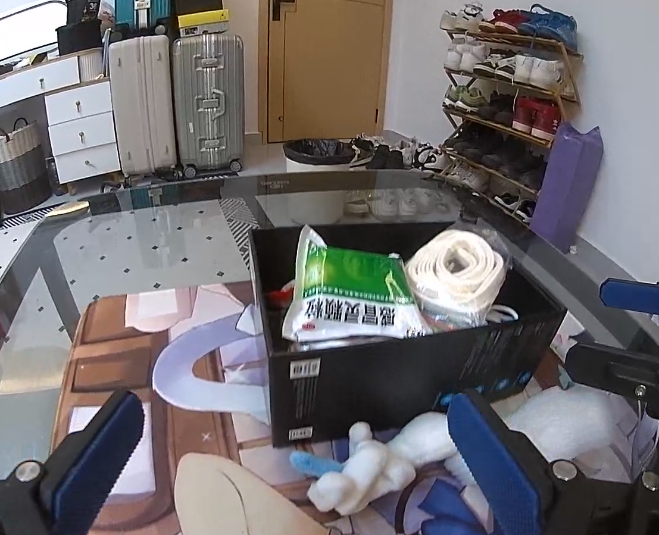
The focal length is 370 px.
Query: Please report the distance between the lens and the green-and-white soft packet @ (349, 290).
(A) 306 mm
(B) 491 mm
(C) 191 mm
Result: (C)
Query: what is distance of the white plush toy @ (381, 464) to the camera
(A) 147 mm
(B) 81 mm
Result: (A)
Query: Depth estimate for the black open-topped box @ (394, 384), please.
(A) 175 mm
(B) 57 mm
(C) 32 mm
(D) 100 mm
Result: (A)
Query: What's the depth of the mat @ (156, 342) in this frame?
(A) 425 mm
(B) 239 mm
Result: (B)
Query: nearer the camera? the spot at pixel (407, 302) or the spot at pixel (413, 158)
(A) the spot at pixel (407, 302)
(B) the spot at pixel (413, 158)
Result: (A)
Query: What distance is the spot at pixel (418, 83) from the camera at?
(A) 1529 mm
(B) 2169 mm
(C) 1078 mm
Result: (B)
